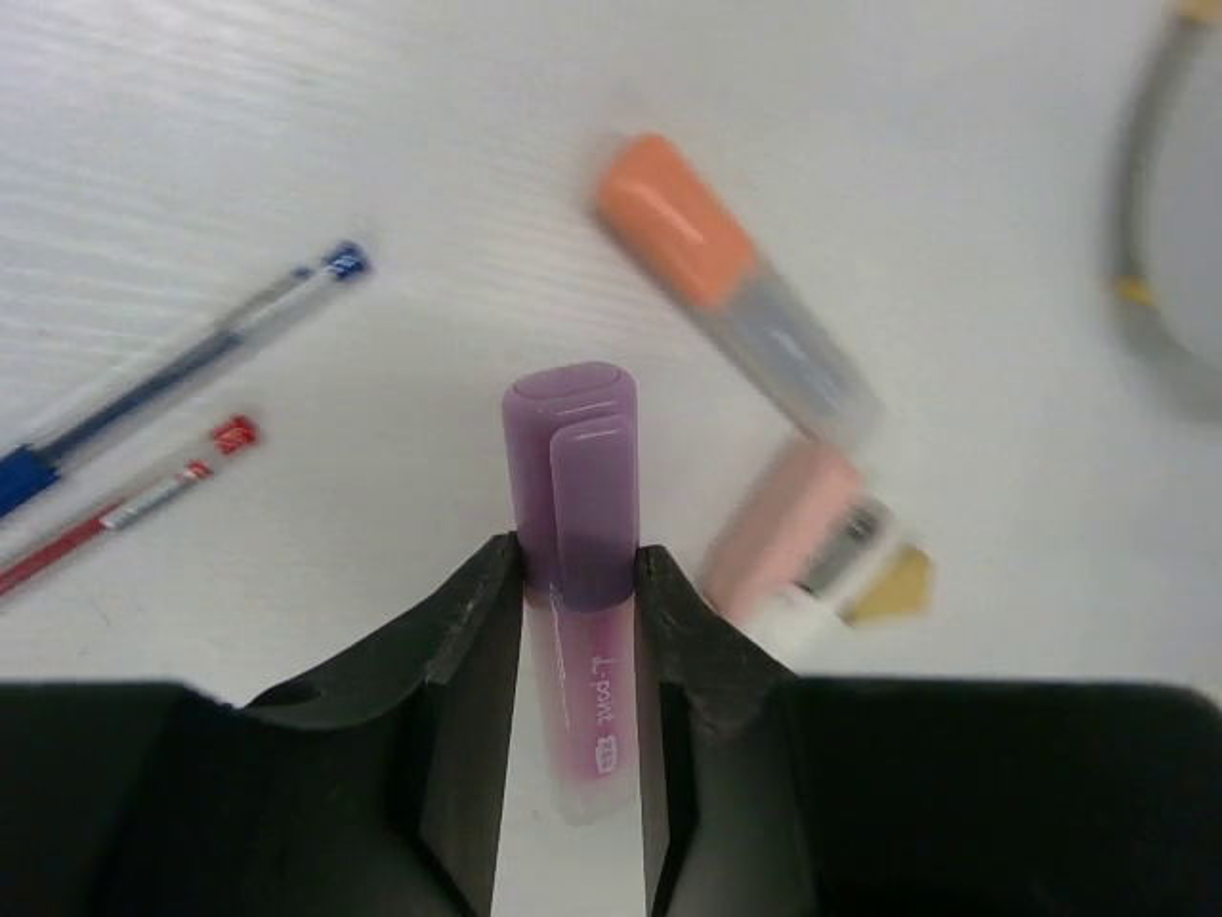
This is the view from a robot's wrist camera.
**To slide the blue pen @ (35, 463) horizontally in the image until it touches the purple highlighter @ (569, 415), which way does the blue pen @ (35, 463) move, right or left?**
right

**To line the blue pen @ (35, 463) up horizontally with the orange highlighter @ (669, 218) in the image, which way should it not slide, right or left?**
left

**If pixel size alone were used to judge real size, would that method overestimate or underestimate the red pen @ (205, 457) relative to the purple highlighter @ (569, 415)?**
underestimate

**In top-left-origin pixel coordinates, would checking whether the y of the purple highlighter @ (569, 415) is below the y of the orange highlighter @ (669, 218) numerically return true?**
no

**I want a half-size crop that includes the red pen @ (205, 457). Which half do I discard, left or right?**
right

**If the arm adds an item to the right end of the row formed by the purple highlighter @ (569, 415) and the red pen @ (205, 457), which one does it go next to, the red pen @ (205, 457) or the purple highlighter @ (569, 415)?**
the purple highlighter

